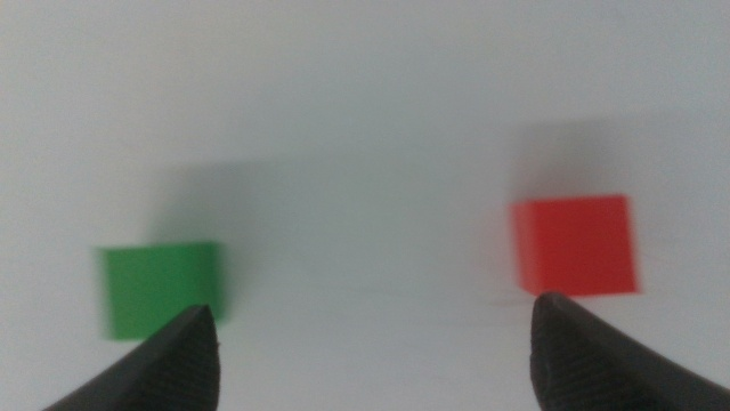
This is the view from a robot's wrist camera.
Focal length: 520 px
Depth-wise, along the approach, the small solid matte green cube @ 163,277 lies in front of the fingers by fourteen centimetres.
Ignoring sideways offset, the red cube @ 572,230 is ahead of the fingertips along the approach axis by twelve centimetres.
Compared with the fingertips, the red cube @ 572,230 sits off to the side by nine centimetres right.
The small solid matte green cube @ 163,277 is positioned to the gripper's left.
